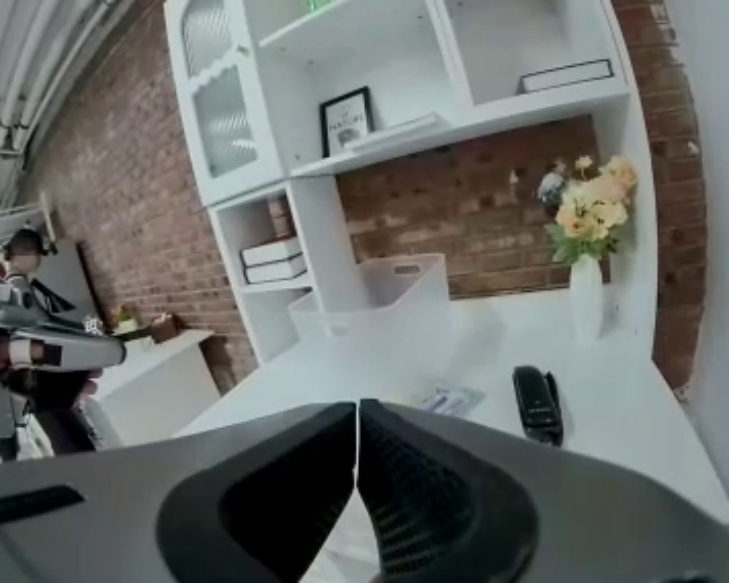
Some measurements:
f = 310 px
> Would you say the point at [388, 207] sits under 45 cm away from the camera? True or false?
False.
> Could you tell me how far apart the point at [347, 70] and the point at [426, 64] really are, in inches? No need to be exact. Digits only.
9
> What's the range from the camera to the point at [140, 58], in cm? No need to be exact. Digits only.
107
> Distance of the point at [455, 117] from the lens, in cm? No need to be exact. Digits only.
49
